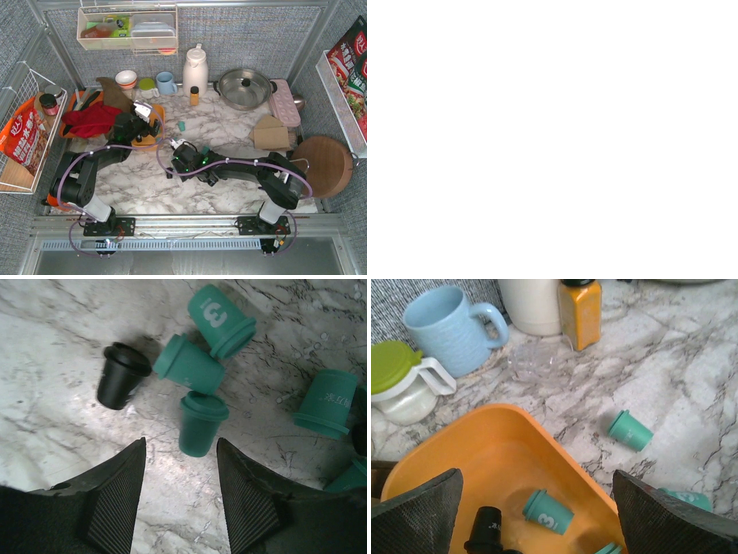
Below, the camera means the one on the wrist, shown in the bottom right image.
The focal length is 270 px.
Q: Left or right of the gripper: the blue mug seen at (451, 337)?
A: left
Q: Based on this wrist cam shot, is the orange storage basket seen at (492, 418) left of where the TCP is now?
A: yes
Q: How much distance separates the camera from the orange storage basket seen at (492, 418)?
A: about 286 mm
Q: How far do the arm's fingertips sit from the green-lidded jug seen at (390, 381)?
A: about 243 mm
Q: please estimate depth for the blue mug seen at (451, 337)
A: about 339 mm
